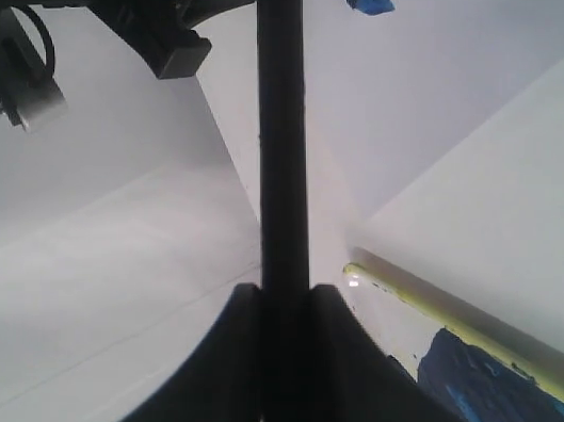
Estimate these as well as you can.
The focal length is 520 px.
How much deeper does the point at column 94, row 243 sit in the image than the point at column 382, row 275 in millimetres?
Something like 275 mm.
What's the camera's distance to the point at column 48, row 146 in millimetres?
Maybe 555 mm.
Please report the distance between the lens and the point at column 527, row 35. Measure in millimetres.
About 155 mm from the camera.
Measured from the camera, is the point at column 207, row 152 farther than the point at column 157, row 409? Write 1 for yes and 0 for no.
1
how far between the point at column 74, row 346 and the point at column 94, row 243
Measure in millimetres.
Around 125 mm, point to point.
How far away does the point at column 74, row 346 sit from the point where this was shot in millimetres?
It's about 621 mm away.
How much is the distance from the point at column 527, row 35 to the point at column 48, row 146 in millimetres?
Somewhere around 512 mm.
